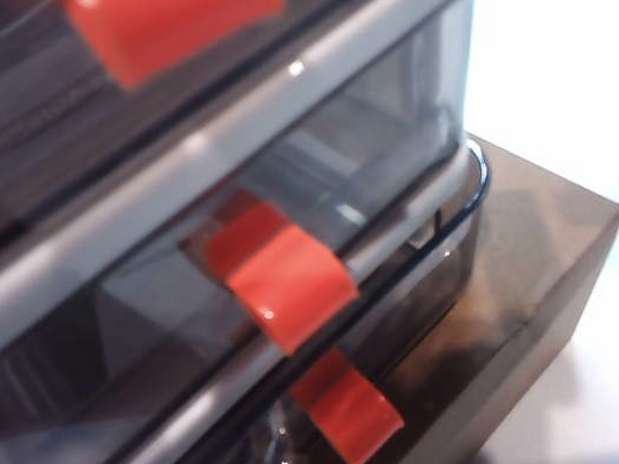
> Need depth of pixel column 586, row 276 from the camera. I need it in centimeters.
It's 17.3 centimeters away.
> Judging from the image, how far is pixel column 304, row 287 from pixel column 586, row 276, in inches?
5.1 inches
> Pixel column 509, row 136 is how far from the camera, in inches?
The camera is 12.6 inches from pixel column 509, row 136.
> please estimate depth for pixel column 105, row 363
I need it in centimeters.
Around 8.0 centimeters.
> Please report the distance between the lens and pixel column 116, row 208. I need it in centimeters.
The depth is 6.3 centimeters.
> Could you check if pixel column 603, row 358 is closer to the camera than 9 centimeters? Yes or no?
No
